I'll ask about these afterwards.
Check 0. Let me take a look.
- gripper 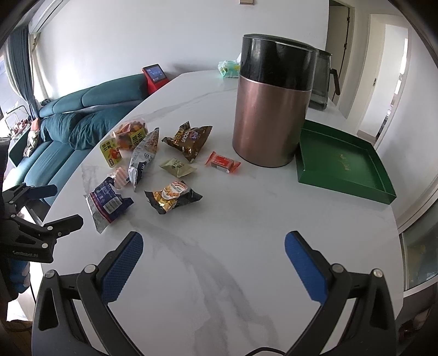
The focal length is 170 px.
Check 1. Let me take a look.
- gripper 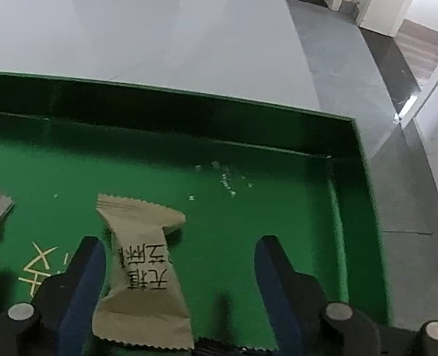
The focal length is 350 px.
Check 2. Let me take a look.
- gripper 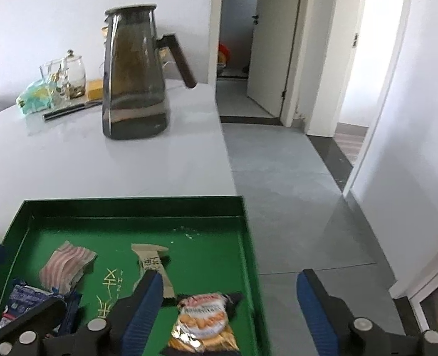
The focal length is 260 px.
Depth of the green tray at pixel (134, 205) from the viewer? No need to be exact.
Roughly 29 centimeters.
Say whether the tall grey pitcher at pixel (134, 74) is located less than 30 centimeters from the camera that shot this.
no
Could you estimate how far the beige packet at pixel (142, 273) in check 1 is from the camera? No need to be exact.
It's about 13 centimeters away.
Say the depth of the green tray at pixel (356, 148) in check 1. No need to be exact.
17 centimeters.
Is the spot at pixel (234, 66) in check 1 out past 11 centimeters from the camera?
yes
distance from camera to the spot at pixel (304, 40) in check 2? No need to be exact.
The camera is 185 centimeters from the spot at pixel (304, 40) in check 2.
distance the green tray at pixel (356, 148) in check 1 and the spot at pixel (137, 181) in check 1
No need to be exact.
It comes to 11 centimeters.
